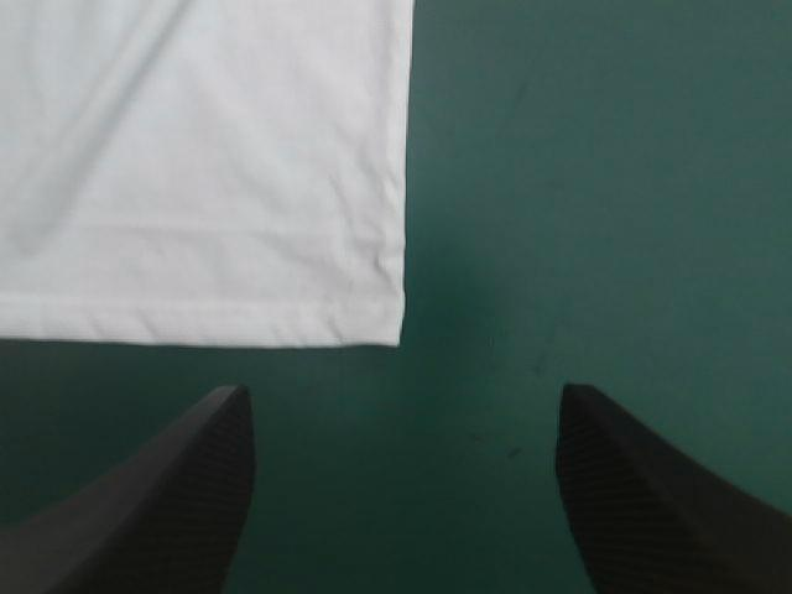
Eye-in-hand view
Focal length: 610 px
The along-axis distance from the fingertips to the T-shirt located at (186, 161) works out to 0.180 metres.
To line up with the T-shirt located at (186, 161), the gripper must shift left.
